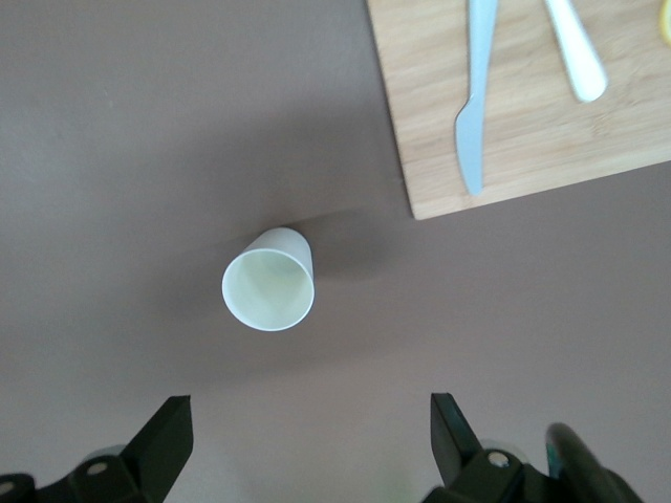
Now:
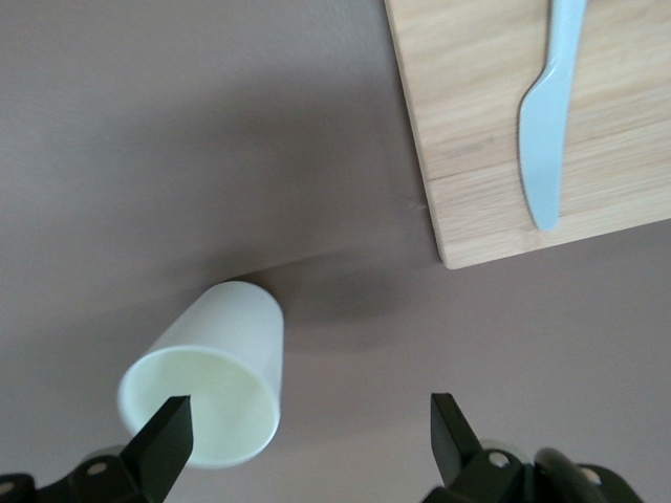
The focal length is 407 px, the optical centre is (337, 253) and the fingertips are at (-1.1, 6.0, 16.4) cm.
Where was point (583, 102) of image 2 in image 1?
[492, 118]
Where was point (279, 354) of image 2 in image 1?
[311, 268]
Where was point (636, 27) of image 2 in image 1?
[517, 79]
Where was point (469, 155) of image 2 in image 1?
[427, 148]
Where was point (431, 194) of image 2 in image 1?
[405, 171]
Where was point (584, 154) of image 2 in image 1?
[495, 149]
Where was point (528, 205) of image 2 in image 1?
[464, 179]
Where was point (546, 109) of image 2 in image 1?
[470, 123]
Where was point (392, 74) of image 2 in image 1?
[383, 101]
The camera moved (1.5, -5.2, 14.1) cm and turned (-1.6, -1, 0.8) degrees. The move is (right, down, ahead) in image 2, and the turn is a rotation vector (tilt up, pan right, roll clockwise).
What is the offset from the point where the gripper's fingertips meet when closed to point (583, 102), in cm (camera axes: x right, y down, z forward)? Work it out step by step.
In image 1: (492, 118)
Lens distortion: small
Without the rotation = (492, 118) rotated by (1.6, 1, -0.8) degrees = (500, 102)
Shift in x = 500 - 583 = -83 px
Pixels from centre = 500 - 337 = 163 px
Depth = (focal length * move right - pixels from centre * move ahead) / shift = (407 * 1.5 - 163 * 14.1) / (-83) = (610.5 - 2298.3) / (-83) = -1687.8 / (-83) = 20.3 cm
Right of the camera ≈ 12.4 cm
Down from the camera ≈ -7.7 cm
Offset = (right, down, depth) - fingertips = (12.4, -7.7, 20.3) - (-1.1, 6.0, 16.4) = (13.5, -13.7, 3.9) cm
Between the fingers? no
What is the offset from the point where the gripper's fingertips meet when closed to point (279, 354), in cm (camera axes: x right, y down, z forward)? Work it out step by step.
In image 1: (311, 268)
Lens distortion: small
Without the rotation = (311, 268) rotated by (1.6, 1, -0.8) degrees = (318, 257)
Shift in y = 257 - 354 = -97 px
Pixels from centre = 257 - 253 = 4 px
Depth = (focal length * move down - pixels from centre * move ahead) / shift = (407 * (-5.2) - 4 * 14.1) / (-97) = (-2116.4 - 56.4) / (-97) = -2172.8 / (-97) = 22.4 cm
Right of the camera = (x - centre x) * depth / focal length = (279 - 337) * 22.4 / 407 = -3.2 cm
Down from the camera = (y - centre y) * depth / focal length = (354 - 253) * 22.4 / 407 = 5.6 cm
Offset = (right, down, depth) - fingertips = (-3.2, 5.6, 22.4) - (-1.1, 6.0, 16.4) = (-2.1, -0.4, 6.0) cm
Between the fingers? no
